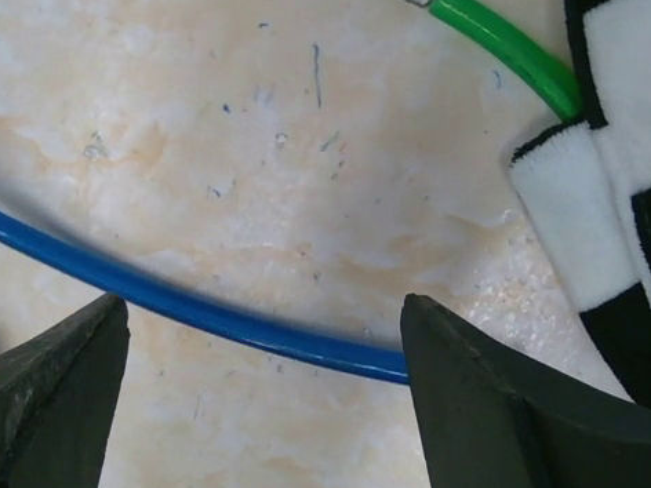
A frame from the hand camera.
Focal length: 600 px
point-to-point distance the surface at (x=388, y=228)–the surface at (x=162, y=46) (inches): 4.6
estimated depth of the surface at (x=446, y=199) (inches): 8.9
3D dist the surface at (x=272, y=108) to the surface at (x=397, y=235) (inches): 2.7
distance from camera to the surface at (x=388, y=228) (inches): 9.2
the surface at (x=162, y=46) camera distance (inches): 9.3
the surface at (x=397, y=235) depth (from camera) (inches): 9.2
